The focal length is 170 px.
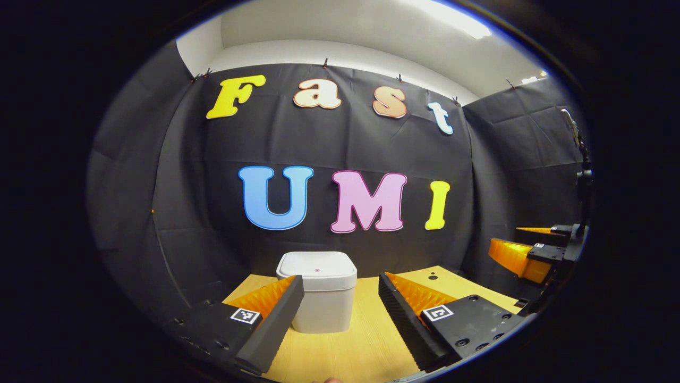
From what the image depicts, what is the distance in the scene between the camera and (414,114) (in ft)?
2.572

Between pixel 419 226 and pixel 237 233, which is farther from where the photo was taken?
pixel 419 226

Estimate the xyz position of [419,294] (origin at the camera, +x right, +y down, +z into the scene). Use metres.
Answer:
(0.058, 0.081, 0.094)

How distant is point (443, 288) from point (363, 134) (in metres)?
0.978

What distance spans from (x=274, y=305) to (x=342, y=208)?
67.0 cm

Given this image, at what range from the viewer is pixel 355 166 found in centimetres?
74.9

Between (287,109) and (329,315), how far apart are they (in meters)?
0.932

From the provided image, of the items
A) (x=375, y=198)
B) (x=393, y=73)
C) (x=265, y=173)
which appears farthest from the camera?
(x=393, y=73)

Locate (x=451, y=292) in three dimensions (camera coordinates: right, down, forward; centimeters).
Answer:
(55.4, 54.4, 58.2)

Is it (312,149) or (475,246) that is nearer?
(312,149)

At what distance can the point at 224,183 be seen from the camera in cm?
65.3

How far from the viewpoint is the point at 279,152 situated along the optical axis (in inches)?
27.04

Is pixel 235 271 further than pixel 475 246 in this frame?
No

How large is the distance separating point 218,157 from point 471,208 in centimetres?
149.4

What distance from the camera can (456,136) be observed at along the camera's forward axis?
0.831 meters

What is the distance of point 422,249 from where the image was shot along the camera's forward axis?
0.858 meters

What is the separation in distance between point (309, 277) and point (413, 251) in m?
0.709

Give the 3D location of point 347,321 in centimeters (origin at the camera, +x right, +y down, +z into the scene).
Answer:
(2.1, 43.6, 39.0)

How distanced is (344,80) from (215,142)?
76.0 centimetres

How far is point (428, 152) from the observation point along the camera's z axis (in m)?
0.802

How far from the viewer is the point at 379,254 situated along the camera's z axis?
0.824 metres

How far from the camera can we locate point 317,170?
72.7cm

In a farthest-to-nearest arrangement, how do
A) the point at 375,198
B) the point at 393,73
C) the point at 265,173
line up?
the point at 393,73 → the point at 375,198 → the point at 265,173
